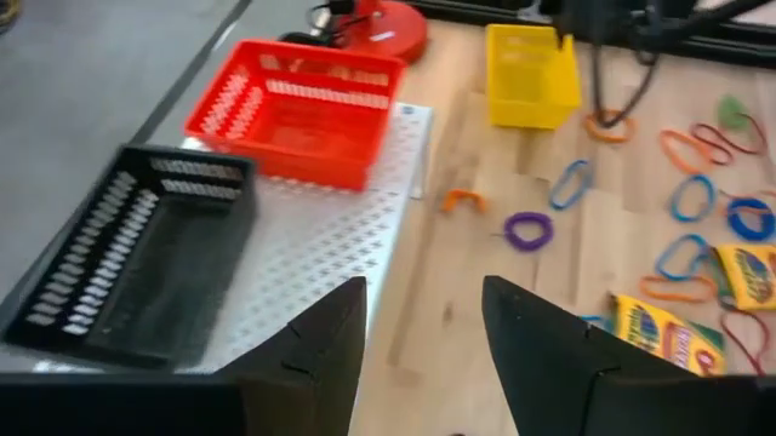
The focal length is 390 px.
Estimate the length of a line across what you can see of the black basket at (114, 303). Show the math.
Physical size ≈ 11.2 cm
Edges: (66, 227), (225, 289)
Size in pixels = sqrt((225 - 66)^2 + (289 - 227)^2) = 171 px
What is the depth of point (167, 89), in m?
1.822
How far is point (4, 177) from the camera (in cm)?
161.4
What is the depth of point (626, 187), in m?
0.481
